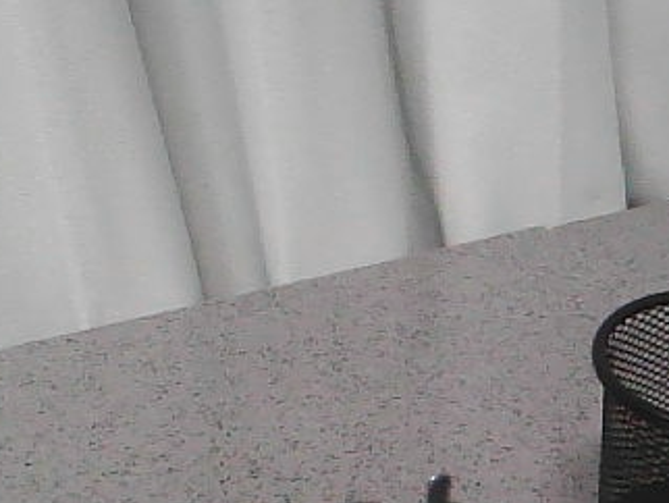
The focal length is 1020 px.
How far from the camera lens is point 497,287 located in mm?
587

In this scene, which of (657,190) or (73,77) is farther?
(657,190)

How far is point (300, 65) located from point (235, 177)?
8.1 cm

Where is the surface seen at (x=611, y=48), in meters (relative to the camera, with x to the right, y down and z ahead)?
(0.167, -0.122, 0.613)

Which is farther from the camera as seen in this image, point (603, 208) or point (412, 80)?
point (603, 208)

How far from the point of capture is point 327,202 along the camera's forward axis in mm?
600

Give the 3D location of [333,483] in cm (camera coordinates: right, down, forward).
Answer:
(0.0, 10.3, 45.3)

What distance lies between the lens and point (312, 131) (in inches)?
22.67

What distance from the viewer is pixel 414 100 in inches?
24.22

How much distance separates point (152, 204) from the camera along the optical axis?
56.4 cm

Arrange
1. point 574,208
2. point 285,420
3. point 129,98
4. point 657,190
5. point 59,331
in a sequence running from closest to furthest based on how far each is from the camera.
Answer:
point 285,420, point 129,98, point 59,331, point 574,208, point 657,190

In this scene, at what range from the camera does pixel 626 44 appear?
65.3 cm

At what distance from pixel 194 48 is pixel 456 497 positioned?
279mm

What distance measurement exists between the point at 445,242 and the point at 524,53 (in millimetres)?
131

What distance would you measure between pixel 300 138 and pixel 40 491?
230 millimetres

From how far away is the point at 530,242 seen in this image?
2.076ft

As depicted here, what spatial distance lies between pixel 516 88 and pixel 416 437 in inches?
9.14

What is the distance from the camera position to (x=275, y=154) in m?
0.573

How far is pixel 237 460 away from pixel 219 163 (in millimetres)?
192

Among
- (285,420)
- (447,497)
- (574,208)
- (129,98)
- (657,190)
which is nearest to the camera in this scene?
(447,497)

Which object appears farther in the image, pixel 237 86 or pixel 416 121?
pixel 416 121

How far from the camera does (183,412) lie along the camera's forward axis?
1.672 ft

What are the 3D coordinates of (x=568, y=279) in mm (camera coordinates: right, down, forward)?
(136, 16, 589)
